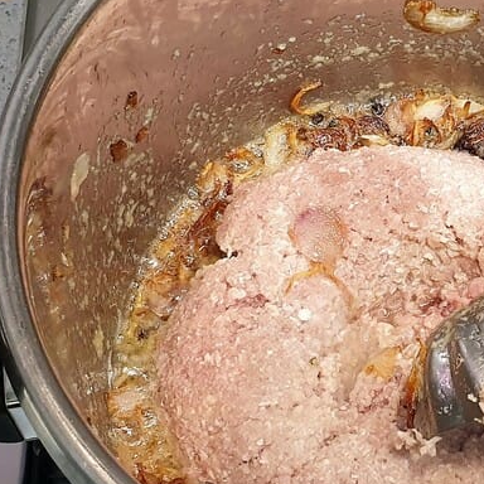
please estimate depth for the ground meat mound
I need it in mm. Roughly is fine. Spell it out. Three hundred seventy-one millimetres
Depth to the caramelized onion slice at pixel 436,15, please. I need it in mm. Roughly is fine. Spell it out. Four hundred thirteen millimetres
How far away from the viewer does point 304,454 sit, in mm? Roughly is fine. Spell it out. Three hundred fifty-nine millimetres
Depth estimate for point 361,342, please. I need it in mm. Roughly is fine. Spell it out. Three hundred seventy-five millimetres
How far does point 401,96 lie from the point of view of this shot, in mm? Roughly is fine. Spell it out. Four hundred forty-two millimetres
